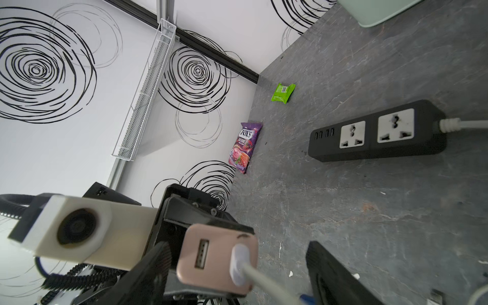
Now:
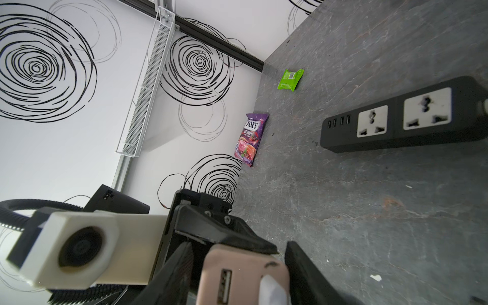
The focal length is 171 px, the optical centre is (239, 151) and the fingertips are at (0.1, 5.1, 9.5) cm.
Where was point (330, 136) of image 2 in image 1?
[316, 147]
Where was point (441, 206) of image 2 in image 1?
[408, 210]
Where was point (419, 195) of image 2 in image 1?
[391, 200]
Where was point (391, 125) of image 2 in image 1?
[367, 139]
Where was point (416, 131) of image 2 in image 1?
[387, 144]
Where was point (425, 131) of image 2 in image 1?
[394, 144]
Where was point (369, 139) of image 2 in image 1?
[350, 150]
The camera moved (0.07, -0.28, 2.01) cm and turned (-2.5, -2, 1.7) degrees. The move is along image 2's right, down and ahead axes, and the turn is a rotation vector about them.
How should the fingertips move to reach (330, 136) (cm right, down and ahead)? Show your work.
In image 1: (316, 147)
Lens distortion: small
With the camera's turn undone = (316, 147) rotated by (2.5, 2, -1.7) degrees = (323, 137)
Parallax in x = 323 - 330 = -7 px, too small to triangulate
Depth by eye ≈ 26.9 cm
Right of the camera ≈ 14.3 cm
Down from the camera ≈ -2.2 cm
Offset = (right, down, depth) - fingertips = (14.3, -2.2, 26.9) - (0.1, 5.1, 9.5) = (14.2, -7.3, 17.4) cm
Would closing now pinch that exact spot? no
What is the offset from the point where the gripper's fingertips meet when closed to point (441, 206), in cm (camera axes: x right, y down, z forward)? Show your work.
In image 1: (408, 210)
Lens distortion: small
With the camera's turn undone = (408, 210) rotated by (2.5, 2, -1.7) degrees = (419, 199)
Parallax in x = 419 - 441 = -22 px
Pixels from centre = 419 - 239 = 180 px
Depth = (focal length · move right - pixels from centre · move ahead) / parallax = (171 · 0.07 - 180 · 2.01) / (-22) = (11.97 - 361.8) / (-22) = -349.83 / (-22) = 15.9 cm
Right of the camera ≈ 18.9 cm
Down from the camera ≈ 4.7 cm
Offset = (right, down, depth) - fingertips = (18.9, 4.7, 15.9) - (0.1, 5.1, 9.5) = (18.8, -0.4, 6.4) cm
Would closing now pinch that exact spot? no
